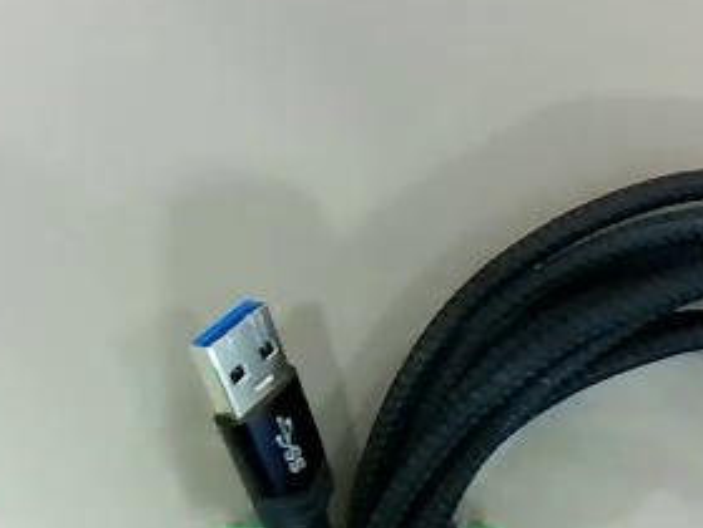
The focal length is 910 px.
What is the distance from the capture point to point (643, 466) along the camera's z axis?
15.3cm

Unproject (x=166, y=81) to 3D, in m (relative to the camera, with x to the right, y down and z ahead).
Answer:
(-0.028, -0.028, 0.138)

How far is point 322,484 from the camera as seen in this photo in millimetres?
138

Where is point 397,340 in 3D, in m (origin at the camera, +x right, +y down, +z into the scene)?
(0.008, 0.012, 0.147)

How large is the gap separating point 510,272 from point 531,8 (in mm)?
41

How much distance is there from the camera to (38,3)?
13.5cm

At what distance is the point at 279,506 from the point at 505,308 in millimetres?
46

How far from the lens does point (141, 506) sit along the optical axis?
0.501ft

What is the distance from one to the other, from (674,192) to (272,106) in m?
0.063

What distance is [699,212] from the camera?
135 millimetres

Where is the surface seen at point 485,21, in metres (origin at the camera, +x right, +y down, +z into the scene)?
(0.021, -0.038, 0.137)

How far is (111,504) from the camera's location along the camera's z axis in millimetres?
153

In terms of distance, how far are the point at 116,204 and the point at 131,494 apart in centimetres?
5.0

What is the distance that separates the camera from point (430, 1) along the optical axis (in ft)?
0.448

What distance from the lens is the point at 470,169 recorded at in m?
0.142

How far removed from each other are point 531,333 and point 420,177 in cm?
3.0

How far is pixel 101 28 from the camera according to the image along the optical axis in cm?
13.6
